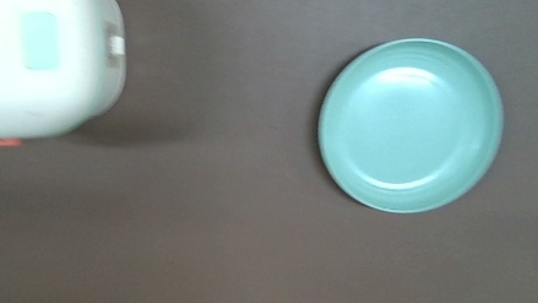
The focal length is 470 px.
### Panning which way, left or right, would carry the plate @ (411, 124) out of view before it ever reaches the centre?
Left

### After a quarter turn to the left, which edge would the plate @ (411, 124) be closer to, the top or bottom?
Top

